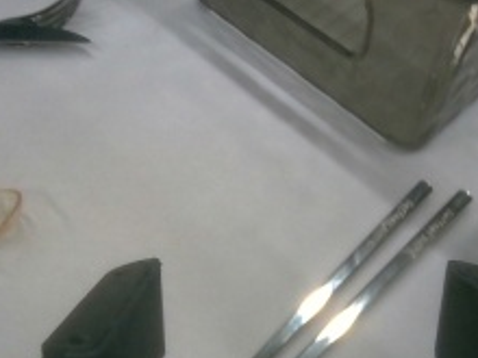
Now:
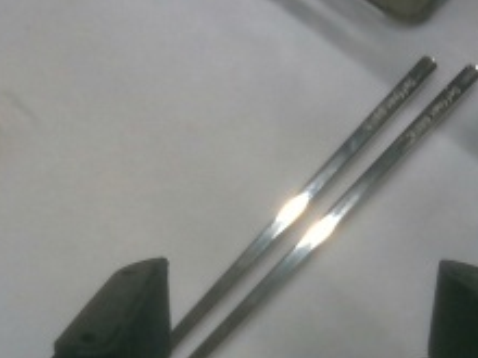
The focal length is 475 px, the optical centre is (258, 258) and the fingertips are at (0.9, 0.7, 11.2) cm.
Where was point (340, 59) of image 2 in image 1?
[346, 179]
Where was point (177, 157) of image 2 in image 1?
[197, 259]
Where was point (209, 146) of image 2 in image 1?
[228, 250]
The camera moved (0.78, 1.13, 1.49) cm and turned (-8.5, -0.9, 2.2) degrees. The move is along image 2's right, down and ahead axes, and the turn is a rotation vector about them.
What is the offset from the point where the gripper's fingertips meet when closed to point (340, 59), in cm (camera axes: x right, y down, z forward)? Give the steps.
In image 1: (346, 179)
Lens distortion: small
With the camera's turn undone = (346, 179) rotated by (8.5, 0.9, -2.2) degrees = (353, 100)
Parallax in y = 100 - 59 = 41 px
Pixels from centre = 100 - 258 = -158 px
Depth = (focal length · move down - pixels from centre · move ahead) / parallax = (475 · 1.13 - (-158) · 1.49) / 41 = (536.75 - (-235.42)) / 41 = 772.17 / 41 = 18.8 cm
Right of the camera = (x - centre x) · depth / focal length = (340 - 258) · 18.8 / 475 = 3.2 cm
Down from the camera = (y - centre y) · depth / focal length = (59 - 258) · 18.8 / 475 = -7.9 cm
From the fingertips = (right, down, depth) - fingertips = (3.2, -7.9, 18.8) - (0.9, 0.7, 11.2) = (2.3, -8.6, 7.6) cm
Is that point where the fingertips would close? no
